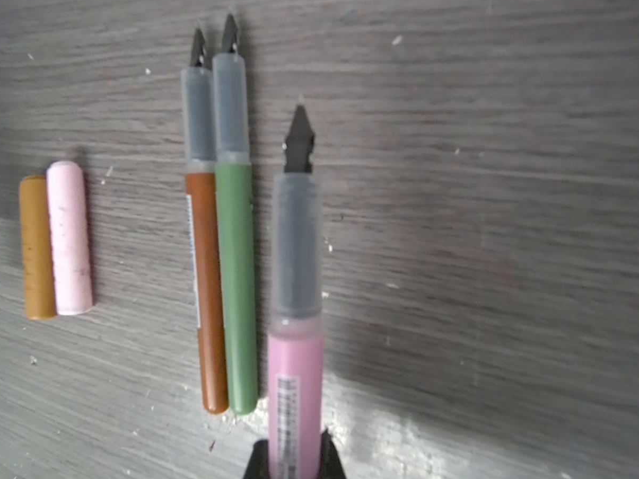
Find the distance between pixel [356, 23] and the camera. [centimeters] Digits only. 10.5
Compute the depth of pixel [358, 427] in camera coordinates. [centimeters] Digits only. 11.5
Tell me how far into the scene pixel [609, 150] sits, measured from the camera. [centimeters] Digits only. 9.0
33 centimetres — is pixel [120, 99] closer than that to the camera? Yes or no? yes
Which is nearest the camera out of pixel [158, 225] and pixel [594, 471]? pixel [594, 471]
From where this photo was taken, how far away is pixel [382, 478]? [centimeters] Digits only. 11.3
